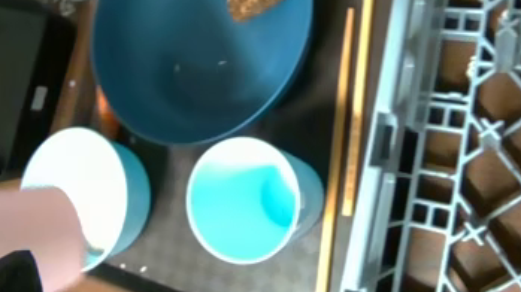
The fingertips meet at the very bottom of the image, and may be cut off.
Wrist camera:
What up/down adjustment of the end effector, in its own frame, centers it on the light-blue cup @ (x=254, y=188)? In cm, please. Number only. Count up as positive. -12.7
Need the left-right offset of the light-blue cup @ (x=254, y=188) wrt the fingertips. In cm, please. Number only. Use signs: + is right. -2.6
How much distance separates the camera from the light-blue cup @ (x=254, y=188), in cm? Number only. 35.4
